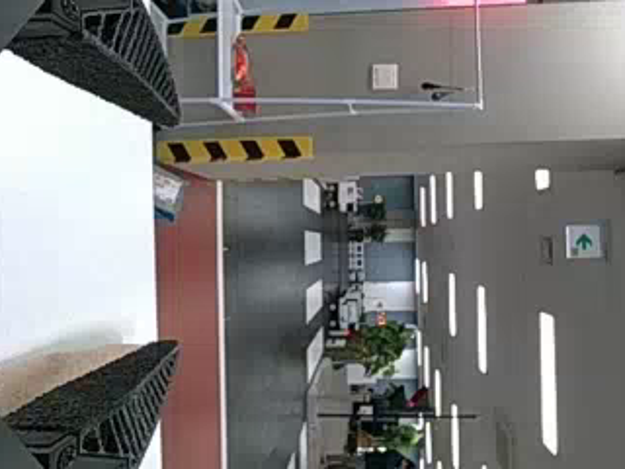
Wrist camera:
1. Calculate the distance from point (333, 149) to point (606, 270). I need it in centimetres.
217 cm
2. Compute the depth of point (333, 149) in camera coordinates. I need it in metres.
2.06 m
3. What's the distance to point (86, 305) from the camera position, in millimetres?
442 mm
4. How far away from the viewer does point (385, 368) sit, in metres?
8.49 m
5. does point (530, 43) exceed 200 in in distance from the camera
No
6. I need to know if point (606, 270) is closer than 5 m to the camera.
Yes
